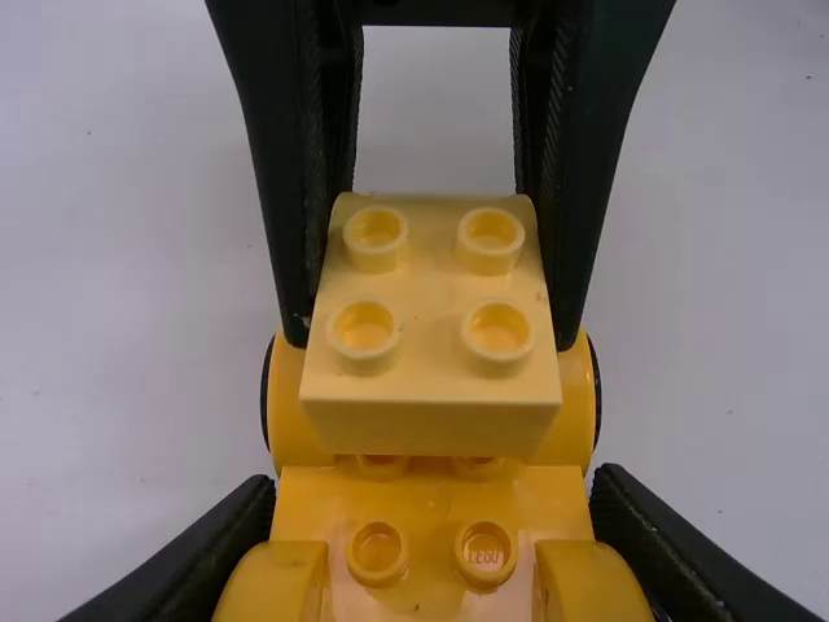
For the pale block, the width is 3.3 cm.
